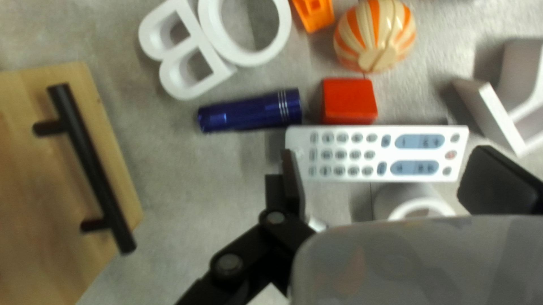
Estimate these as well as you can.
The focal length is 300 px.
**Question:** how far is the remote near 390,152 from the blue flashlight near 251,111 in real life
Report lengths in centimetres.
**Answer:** Around 12 cm, point to point.

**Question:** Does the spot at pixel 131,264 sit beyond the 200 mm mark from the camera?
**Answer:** yes

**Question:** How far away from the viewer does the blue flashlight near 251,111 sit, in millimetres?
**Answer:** Depth: 254 mm.

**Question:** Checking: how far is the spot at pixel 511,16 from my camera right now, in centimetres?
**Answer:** Approximately 23 cm.

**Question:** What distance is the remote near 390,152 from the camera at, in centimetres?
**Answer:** About 26 cm from the camera.

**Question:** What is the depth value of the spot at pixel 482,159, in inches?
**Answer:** Its depth is about 5 in.

